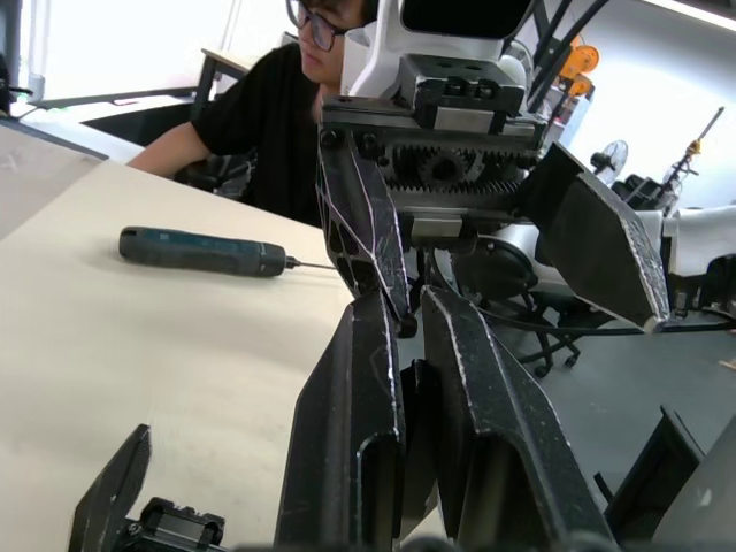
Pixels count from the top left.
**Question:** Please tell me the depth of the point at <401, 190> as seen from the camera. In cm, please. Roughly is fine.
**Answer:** I'd say 15 centimeters.

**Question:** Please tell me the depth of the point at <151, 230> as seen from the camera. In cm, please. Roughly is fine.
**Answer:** I'd say 45 centimeters.

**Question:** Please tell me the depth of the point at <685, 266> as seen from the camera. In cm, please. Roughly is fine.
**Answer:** I'd say 27 centimeters.

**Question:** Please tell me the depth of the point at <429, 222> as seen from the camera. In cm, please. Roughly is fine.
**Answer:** I'd say 15 centimeters.

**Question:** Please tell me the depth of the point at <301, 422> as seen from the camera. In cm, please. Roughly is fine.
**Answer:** I'd say 6 centimeters.

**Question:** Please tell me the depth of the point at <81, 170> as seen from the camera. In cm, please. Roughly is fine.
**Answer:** I'd say 57 centimeters.

